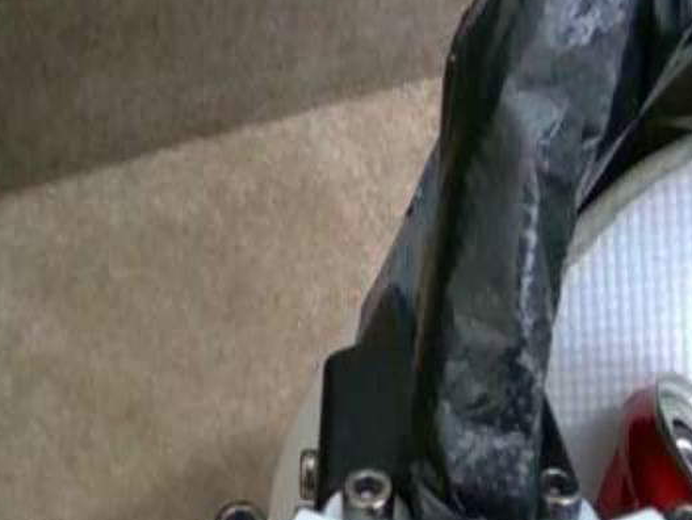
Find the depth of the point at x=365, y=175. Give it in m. The camera is 0.587 metres from the point at x=365, y=175.
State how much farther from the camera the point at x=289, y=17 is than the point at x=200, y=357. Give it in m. By about 0.148 metres.
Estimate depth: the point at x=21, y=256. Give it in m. 0.443 metres or so.
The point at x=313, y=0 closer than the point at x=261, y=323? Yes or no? No
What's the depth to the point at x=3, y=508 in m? Approximately 0.383 metres.
